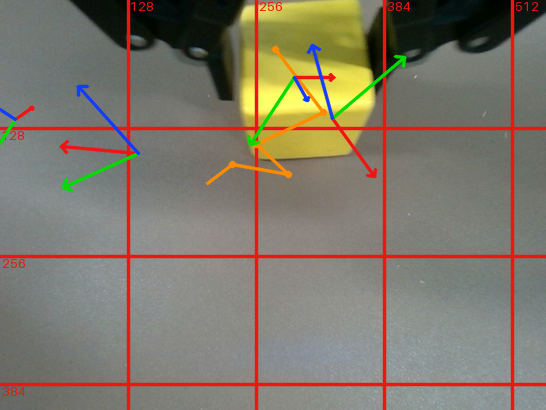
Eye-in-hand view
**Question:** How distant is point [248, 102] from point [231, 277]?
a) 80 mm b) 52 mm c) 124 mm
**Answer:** a

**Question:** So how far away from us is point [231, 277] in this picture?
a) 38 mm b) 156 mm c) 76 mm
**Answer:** b

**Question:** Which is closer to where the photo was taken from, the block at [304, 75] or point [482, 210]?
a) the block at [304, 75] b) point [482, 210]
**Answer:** a

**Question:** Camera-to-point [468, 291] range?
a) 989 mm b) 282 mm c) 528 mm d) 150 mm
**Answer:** d

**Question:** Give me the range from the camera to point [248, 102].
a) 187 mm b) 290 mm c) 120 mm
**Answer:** c

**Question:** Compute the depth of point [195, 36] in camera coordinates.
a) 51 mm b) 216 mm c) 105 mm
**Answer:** c

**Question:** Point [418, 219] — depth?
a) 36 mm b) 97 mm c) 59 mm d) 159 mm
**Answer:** d

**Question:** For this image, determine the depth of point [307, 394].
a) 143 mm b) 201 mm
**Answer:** a

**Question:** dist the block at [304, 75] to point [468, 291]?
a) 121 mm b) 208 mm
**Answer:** a

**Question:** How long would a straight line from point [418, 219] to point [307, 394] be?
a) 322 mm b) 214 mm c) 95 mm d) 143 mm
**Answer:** c

